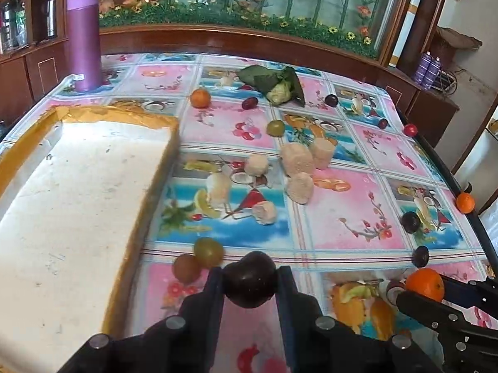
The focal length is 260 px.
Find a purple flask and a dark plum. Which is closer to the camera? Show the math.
Purple flask: pixel (83, 36), depth ≈ 30.6 cm
Dark plum: pixel (250, 284), depth ≈ 10.9 cm
Comparison: 10.9 < 30.6
Closer to the camera: dark plum
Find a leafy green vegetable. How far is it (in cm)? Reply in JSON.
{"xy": [281, 87], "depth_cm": 39.9}
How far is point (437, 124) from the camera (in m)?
1.23
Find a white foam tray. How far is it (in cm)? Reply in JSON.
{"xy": [57, 221], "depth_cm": 19.9}
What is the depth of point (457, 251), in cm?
26.2
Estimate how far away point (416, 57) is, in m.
1.09
